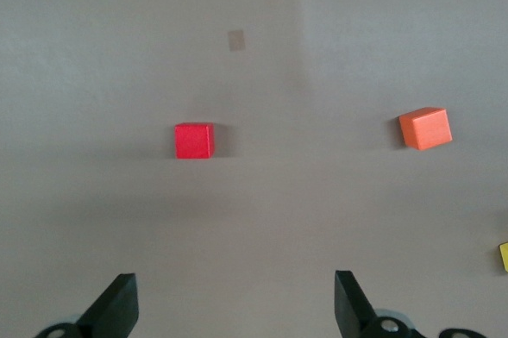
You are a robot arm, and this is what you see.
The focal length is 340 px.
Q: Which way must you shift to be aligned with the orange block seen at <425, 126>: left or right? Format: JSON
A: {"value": "right"}
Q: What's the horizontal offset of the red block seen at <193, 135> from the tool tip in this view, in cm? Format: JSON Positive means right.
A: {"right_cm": -8.2}
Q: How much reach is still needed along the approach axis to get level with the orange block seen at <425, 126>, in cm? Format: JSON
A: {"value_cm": 31.5}
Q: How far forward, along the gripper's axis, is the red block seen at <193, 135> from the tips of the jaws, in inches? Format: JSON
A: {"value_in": 12.4}
